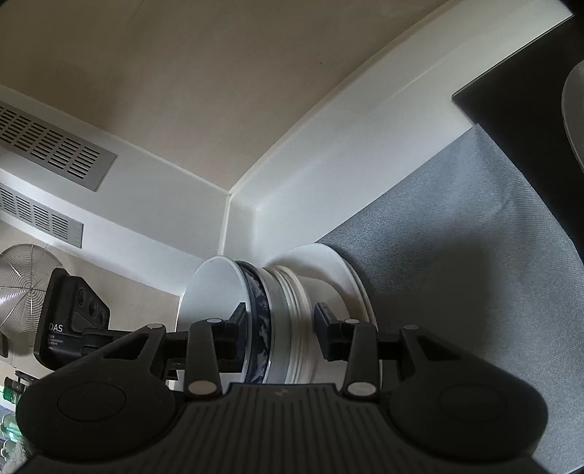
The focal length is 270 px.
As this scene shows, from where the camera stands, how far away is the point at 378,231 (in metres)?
0.24

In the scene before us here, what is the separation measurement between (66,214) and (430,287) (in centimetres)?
42.4

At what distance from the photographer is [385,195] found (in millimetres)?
243

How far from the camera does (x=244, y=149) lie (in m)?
0.39

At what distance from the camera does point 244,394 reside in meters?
0.06

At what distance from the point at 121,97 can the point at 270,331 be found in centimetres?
37.2

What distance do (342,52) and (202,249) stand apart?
329 millimetres

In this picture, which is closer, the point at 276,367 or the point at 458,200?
the point at 276,367

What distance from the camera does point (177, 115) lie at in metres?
0.33

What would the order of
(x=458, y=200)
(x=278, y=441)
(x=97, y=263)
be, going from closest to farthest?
(x=278, y=441) → (x=458, y=200) → (x=97, y=263)

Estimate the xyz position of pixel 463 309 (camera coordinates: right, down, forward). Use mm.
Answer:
(123, 44, 153)

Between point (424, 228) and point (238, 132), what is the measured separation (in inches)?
11.26

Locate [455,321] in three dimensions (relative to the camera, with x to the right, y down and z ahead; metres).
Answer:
(0.118, 0.053, 0.154)

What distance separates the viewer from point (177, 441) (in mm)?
38

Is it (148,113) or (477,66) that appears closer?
(477,66)

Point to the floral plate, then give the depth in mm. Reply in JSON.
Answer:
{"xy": [261, 316], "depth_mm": 128}

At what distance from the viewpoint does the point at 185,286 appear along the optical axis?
43.9 centimetres

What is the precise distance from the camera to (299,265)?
10.16 inches
